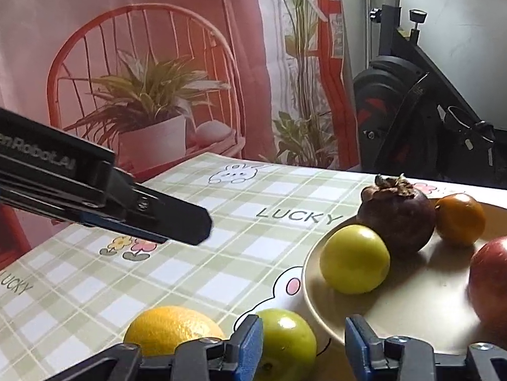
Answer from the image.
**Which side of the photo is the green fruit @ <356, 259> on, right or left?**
right

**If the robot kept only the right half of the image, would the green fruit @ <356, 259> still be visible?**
yes

